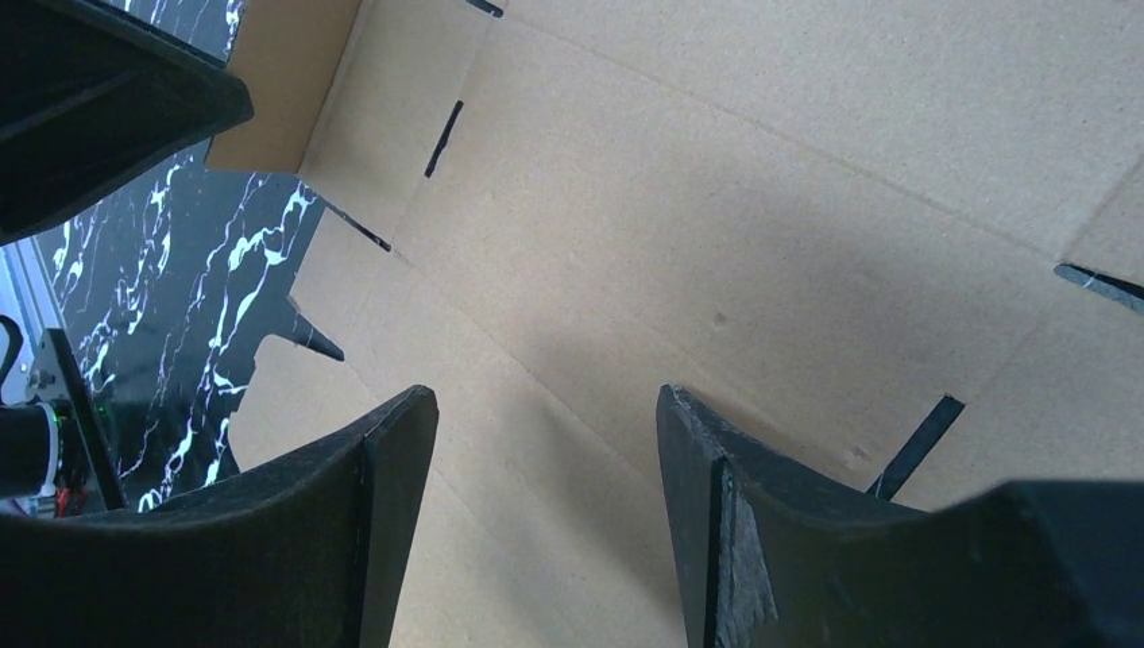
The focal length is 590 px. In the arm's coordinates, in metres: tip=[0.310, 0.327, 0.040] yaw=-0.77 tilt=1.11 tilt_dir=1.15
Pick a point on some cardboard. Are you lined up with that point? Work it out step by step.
Cardboard: pixel (760, 199)
Where the gripper would land if lowered vertically: (592, 399)
Gap right in the image ≈ 0.051 m
Gap up in the image ≈ 0.048 m
Image right, in the arm's axes = (cos(yaw), sin(yaw)) = (cos(-0.77), sin(-0.77)) = (0.718, -0.696)
Image up, in the arm's axes = (-sin(yaw), cos(yaw)) = (0.696, 0.718)
Move = gap right · image right + gap up · image up = 0.051 · (0.718, -0.696) + 0.048 · (0.696, 0.718) = (0.070, -0.001) m
New position = tip + move = (0.310, 0.327) + (0.070, -0.001) = (0.380, 0.326) m
Distance to move = √(0.070² + (-0.001)²) = 0.070 m
Lined up (within 0.02 m)? 0.070 ≥ 0.02, so no
